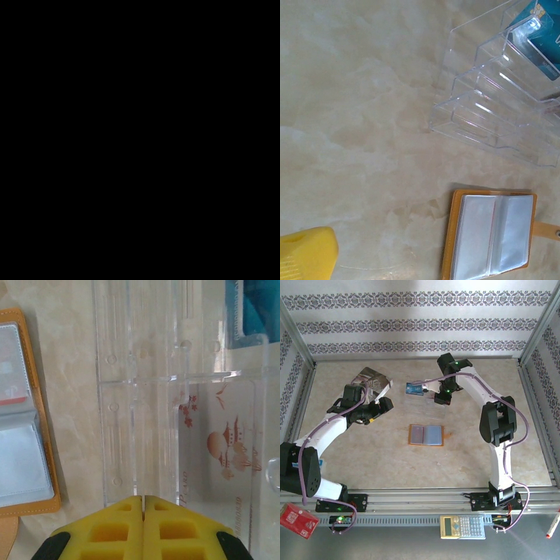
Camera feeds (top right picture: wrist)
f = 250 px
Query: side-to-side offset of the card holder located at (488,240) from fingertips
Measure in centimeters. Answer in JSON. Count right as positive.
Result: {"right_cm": 3.6}
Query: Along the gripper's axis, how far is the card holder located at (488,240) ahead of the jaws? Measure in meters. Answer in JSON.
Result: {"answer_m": 0.139}
